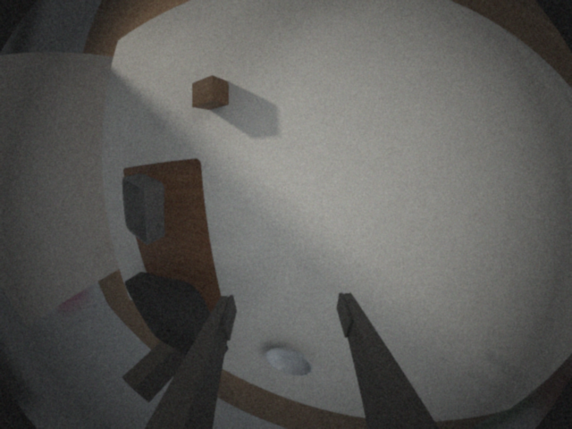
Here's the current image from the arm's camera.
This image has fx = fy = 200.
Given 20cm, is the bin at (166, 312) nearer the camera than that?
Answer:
No
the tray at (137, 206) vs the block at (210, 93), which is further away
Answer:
The tray is the farther one.
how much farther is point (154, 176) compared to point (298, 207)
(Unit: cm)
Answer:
Point (154, 176) sits 8.1cm further back.
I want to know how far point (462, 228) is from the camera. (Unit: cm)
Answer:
18.1cm, roughly.
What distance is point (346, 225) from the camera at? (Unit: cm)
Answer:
It's roughly 23.4cm from the lens.
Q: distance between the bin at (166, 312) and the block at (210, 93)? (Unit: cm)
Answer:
~57.5cm
